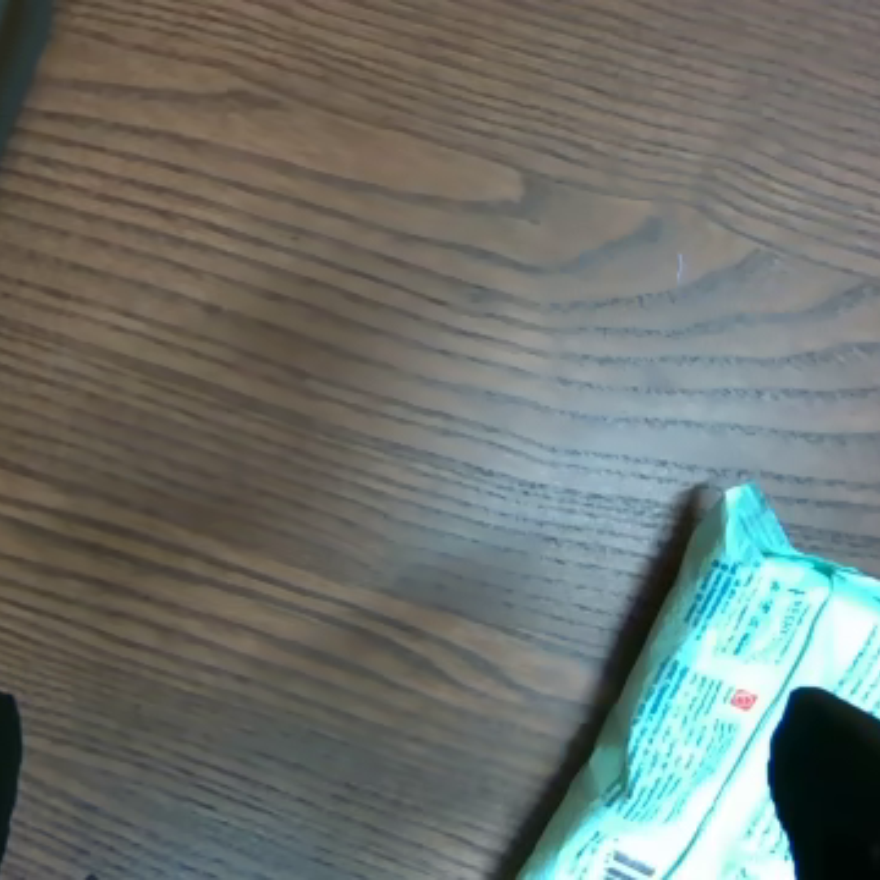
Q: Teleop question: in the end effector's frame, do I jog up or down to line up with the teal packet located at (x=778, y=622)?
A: down
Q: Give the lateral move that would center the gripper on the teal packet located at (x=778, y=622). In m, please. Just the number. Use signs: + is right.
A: 0.091
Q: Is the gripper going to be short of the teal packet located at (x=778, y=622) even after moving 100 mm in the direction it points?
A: no
